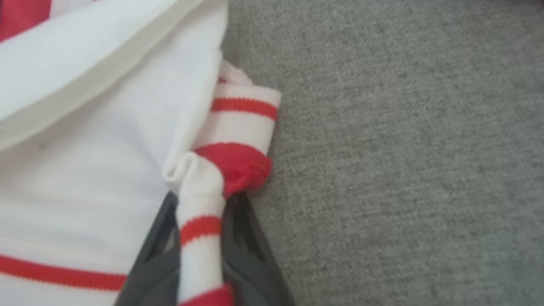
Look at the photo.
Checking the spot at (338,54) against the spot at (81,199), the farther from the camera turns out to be the spot at (338,54).
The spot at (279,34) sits 0.124m from the camera.
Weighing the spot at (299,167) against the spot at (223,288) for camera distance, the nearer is the spot at (223,288).
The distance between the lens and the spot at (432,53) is 0.115m.
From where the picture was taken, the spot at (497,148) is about 0.099m away.
